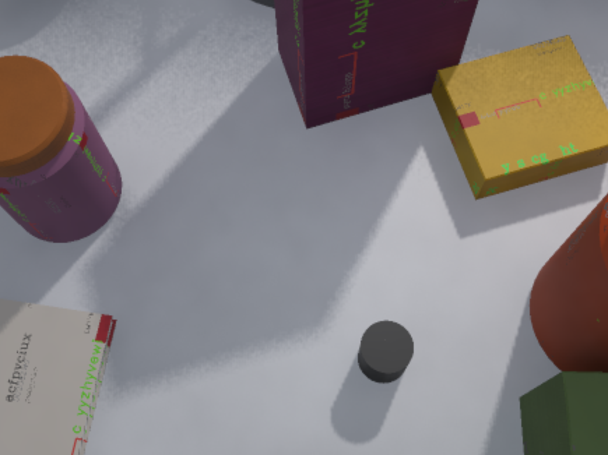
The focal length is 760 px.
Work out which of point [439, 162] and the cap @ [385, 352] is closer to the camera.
the cap @ [385, 352]
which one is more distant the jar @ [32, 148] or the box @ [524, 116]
the box
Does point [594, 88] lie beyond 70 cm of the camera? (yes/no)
no
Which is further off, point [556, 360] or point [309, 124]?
point [309, 124]
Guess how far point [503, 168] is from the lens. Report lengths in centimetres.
41.8 cm
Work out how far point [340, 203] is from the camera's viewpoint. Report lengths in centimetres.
44.3 cm
